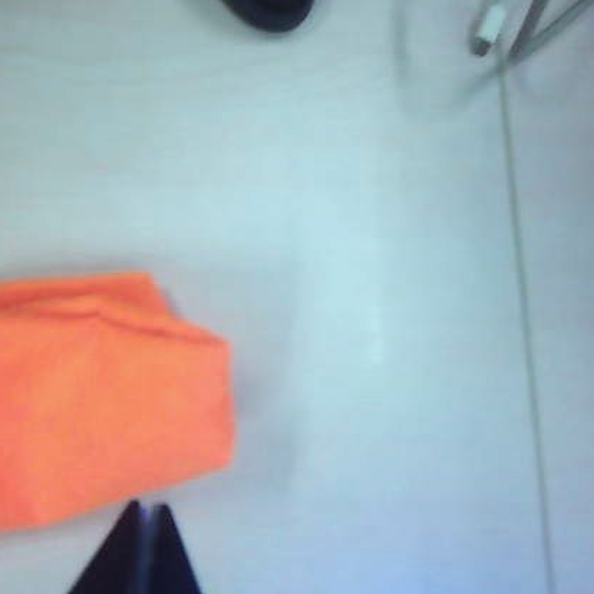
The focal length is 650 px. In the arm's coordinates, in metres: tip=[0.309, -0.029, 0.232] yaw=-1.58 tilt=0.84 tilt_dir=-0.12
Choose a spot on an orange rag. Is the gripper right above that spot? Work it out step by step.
Orange rag: at (16, 403)
Spot straight below the gripper: (127, 484)
Offset right in the image ≈ -0.044 m
Offset up in the image ≈ 0.029 m
Image right, in the arm's axes = (cos(yaw), sin(yaw)) = (cos(-1.58), sin(-1.58)) = (-0.009, -1.000)
Image up, in the arm's axes = (-sin(yaw), cos(yaw)) = (1.000, -0.009)
Move = offset right × image right + offset up × image up = -0.044 × (-0.009, -1.000) + 0.029 × (1.000, -0.009) = (0.029, 0.044) m
New position = tip + move = (0.309, -0.029) + (0.029, 0.044) = (0.338, 0.015) m
Distance to move = √(0.029² + 0.044²) = 0.053 m
Lined up (within 0.02 m)? 0.053 ≥ 0.02, so no
